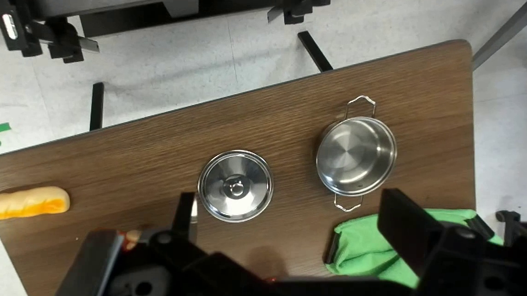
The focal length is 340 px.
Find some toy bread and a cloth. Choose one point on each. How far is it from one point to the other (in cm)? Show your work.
Toy bread: at (25, 203), depth ~ 41.4 cm
Cloth: at (363, 244), depth ~ 47.9 cm
Offset in the image plane ~ 44.4 cm
Depth offset = 47.9 - 41.4 = 6.5 cm
Straight-line distance = sqrt(offset in the image plane**2 + depth offset**2) = sqrt(44.4**2 + 6.5**2) = 44.9 cm
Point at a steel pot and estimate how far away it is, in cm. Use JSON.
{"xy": [356, 157], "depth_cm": 44.6}
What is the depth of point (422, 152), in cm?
45.6
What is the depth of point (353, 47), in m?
1.127
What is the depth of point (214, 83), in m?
1.114
